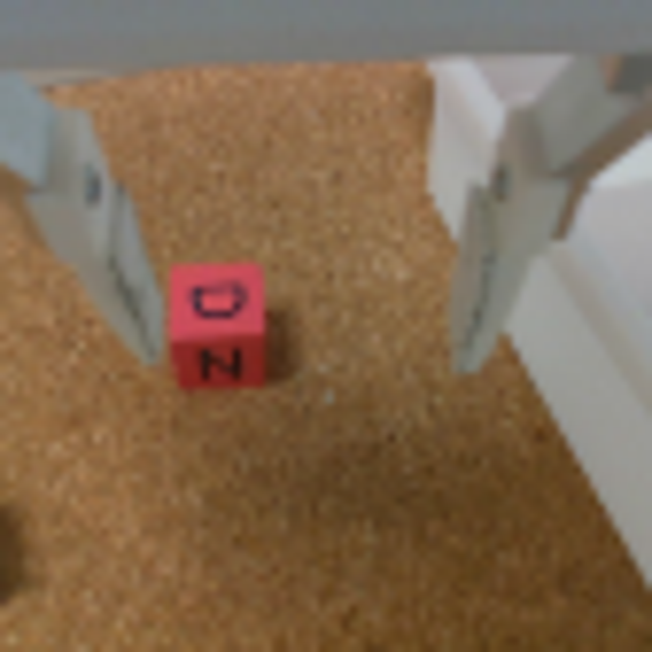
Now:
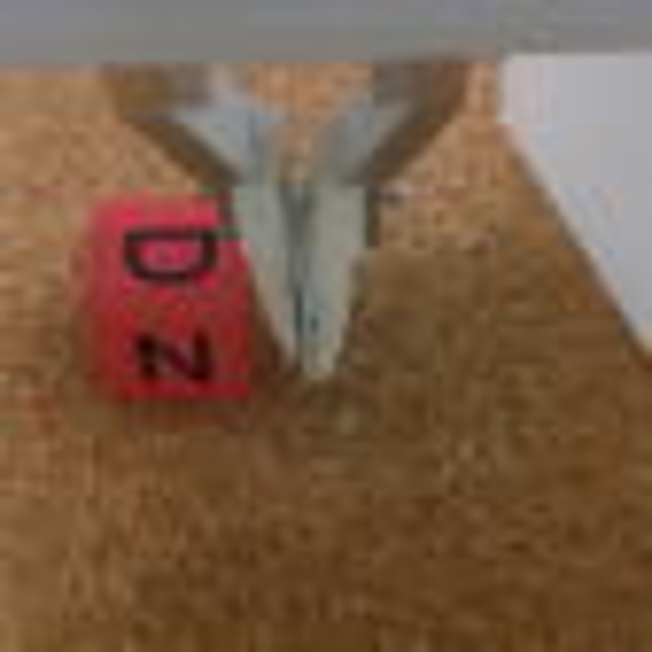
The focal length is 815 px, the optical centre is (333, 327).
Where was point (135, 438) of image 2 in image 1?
[197, 412]
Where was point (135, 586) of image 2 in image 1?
[205, 497]
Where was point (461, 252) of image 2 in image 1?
[399, 285]
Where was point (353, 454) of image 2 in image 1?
[331, 417]
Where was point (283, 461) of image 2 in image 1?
[288, 423]
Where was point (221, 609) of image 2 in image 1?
[256, 508]
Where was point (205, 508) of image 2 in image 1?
[243, 452]
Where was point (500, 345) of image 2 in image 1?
[423, 346]
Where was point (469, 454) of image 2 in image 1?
[403, 415]
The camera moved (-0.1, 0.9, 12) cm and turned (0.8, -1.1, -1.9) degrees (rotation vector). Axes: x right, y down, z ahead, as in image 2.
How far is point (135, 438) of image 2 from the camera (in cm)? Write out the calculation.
In image 1: (197, 412)
Lens distortion: small
With the camera's turn undone = (197, 412) rotated by (-0.8, 1.1, 1.9) degrees = (210, 419)
Disparity in x = 210 − 135 = 75 px
Pixels from centre = 210 − 333 = -123 px
Depth = (focal length × move right − pixels from centre × move ahead) ÷ disparity = (815 × (-0.1) − (-123) × 12) ÷ 75 = (-81.5 − (-1476)) ÷ 75 = 1394.5 ÷ 75 = 18.6 cm
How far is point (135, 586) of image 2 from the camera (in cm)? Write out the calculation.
In image 1: (205, 497)
Lens distortion: small
With the camera's turn undone = (205, 497) rotated by (-0.8, 1.1, 1.9) degrees = (215, 504)
Disparity in y = 504 − 586 = -82 px
Pixels from centre = 504 − 327 = 177 px
Depth = (focal length × move down − pixels from centre × move ahead) ÷ disparity = (815 × 0.9 − 177 × 12) ÷ (-82) = (733.5 − 2124) ÷ (-82) = -1390.5 ÷ (-82) = 17.0 cm
